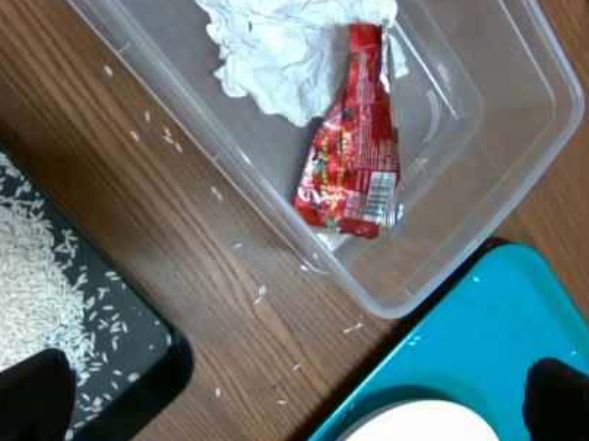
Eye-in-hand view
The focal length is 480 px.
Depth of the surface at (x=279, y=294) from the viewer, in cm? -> 33.3 cm
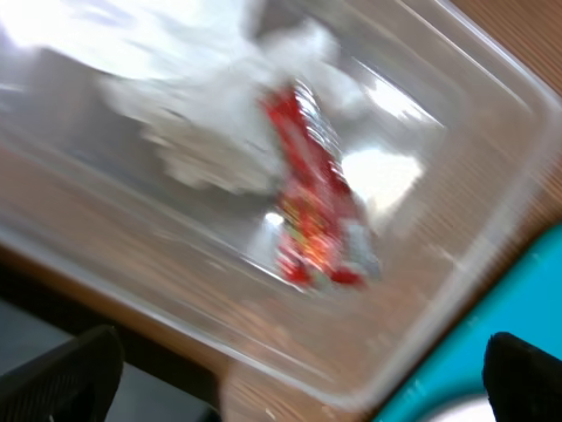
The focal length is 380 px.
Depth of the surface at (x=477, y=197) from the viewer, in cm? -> 28.2 cm
